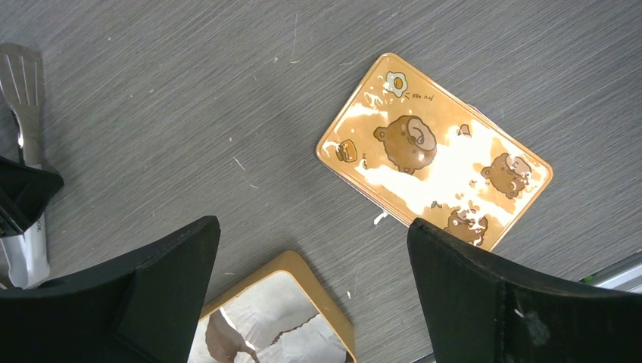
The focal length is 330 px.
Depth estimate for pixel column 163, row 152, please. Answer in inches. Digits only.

12.8

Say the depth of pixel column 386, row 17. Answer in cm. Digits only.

29.4

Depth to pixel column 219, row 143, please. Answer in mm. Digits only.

321

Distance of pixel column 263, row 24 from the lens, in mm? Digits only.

303

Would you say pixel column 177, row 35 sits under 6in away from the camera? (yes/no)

no

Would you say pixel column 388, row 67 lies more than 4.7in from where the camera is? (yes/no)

yes

